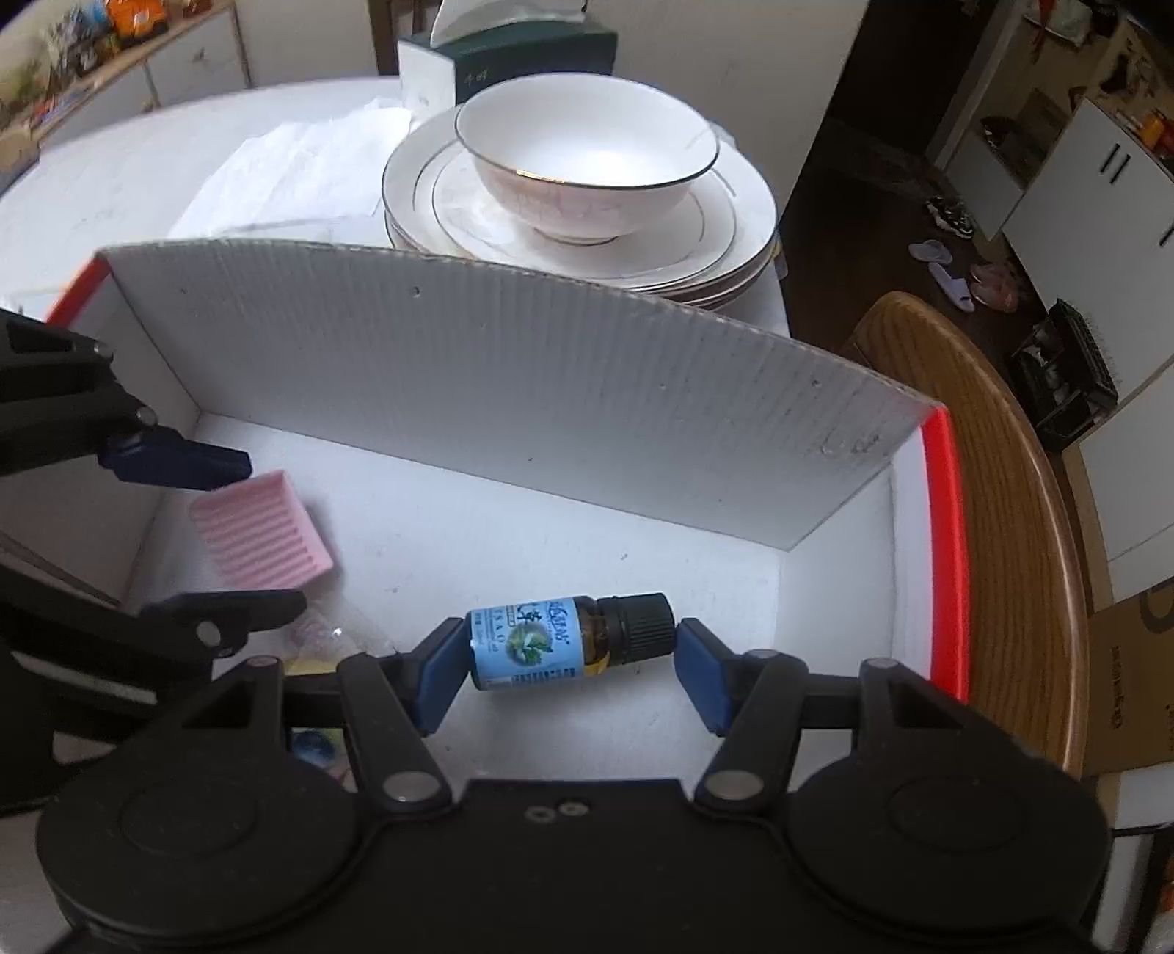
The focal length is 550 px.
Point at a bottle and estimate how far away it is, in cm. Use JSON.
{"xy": [544, 641], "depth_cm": 13.7}
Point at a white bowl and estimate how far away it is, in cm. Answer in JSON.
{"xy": [588, 157], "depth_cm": 23.0}
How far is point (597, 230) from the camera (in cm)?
20.9
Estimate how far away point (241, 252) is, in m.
0.125
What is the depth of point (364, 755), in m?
0.061
